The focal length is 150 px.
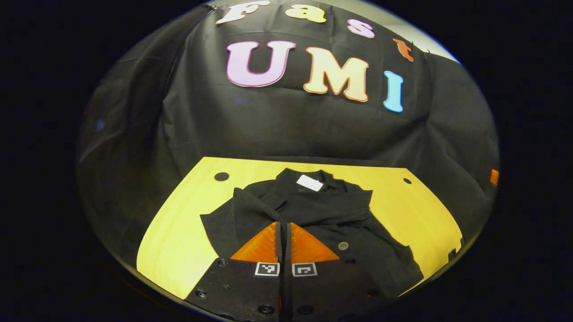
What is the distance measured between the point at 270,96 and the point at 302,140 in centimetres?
26.3

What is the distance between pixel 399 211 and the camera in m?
0.34

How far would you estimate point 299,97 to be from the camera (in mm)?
542

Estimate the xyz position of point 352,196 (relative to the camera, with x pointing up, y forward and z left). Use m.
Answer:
(-0.107, 0.352, -0.185)

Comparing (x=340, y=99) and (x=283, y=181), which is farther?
(x=340, y=99)

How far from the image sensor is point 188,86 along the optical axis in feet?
1.53

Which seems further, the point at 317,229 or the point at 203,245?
the point at 317,229

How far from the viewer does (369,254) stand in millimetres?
190

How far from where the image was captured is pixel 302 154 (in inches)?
26.35

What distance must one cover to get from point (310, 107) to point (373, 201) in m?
0.49

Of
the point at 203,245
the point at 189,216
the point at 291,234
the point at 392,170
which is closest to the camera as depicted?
the point at 291,234

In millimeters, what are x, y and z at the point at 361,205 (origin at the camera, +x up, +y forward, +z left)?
(-129, 321, -197)

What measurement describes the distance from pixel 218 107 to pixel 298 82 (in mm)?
368

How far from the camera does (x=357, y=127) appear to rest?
0.60 metres

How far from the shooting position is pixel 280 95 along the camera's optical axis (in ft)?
1.74

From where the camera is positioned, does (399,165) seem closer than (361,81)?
No

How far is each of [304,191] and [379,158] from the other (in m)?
0.58

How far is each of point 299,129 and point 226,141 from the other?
33.8 centimetres

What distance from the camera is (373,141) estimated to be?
25.08 inches

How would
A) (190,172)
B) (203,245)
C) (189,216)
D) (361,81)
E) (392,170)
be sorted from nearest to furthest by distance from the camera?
(203,245) → (189,216) → (190,172) → (361,81) → (392,170)

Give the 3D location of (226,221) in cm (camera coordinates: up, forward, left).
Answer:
(-13.8, 25.0, 12.4)

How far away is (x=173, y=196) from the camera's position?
282mm

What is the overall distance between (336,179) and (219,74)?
0.70 meters
